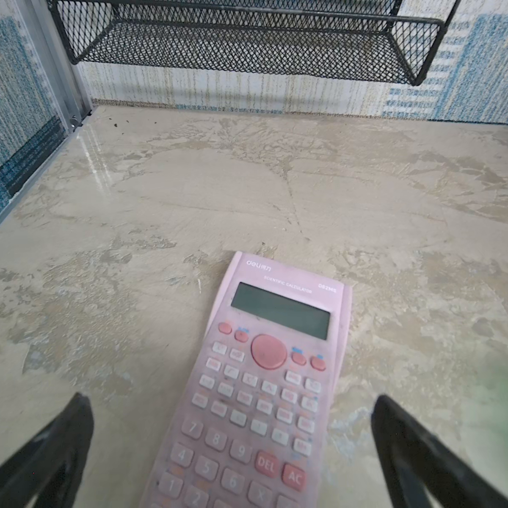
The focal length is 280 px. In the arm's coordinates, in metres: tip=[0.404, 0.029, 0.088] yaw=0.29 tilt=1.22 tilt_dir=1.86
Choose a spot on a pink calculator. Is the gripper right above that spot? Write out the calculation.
Pink calculator: at (263, 374)
Where the gripper would land: (227, 447)
Gap right in the picture ≈ 0.020 m
Gap up in the picture ≈ 0.032 m
Picture right, in the arm's axes = (cos(yaw), sin(yaw)) = (cos(0.29), sin(0.29)) = (0.958, 0.286)
Picture up, in the arm's axes = (-sin(yaw), cos(yaw)) = (-0.286, 0.958)
Move = gap right × picture right + gap up × picture up = 0.020 × (0.958, 0.286) + 0.032 × (-0.286, 0.958) = (0.010, 0.036) m
Goal = tip + move = (0.404, 0.029) + (0.010, 0.036) = (0.414, 0.065) m
Length of the move = √(0.010² + 0.036²) = 0.037 m
Lined up (within 0.02 m)? 0.037 ≥ 0.02, so no
